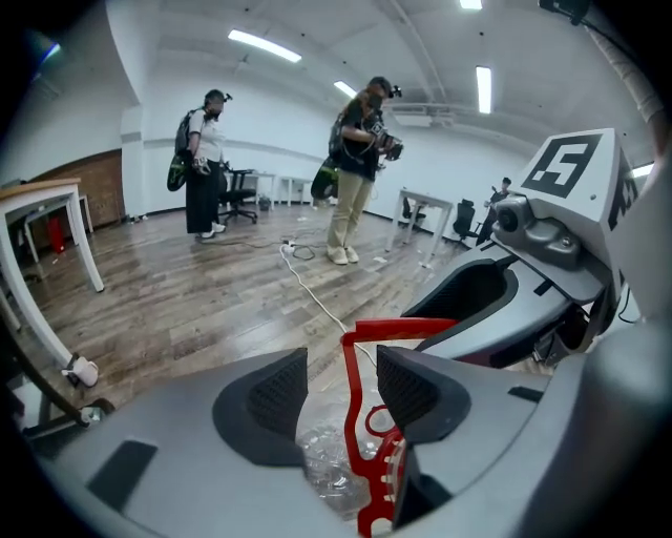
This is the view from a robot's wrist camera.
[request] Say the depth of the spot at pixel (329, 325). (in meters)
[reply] 0.77 m.
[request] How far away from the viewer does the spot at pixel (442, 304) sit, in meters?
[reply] 0.12 m.
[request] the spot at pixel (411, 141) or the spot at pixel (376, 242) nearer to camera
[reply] The spot at pixel (376, 242).
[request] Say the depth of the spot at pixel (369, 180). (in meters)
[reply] 1.19 m.
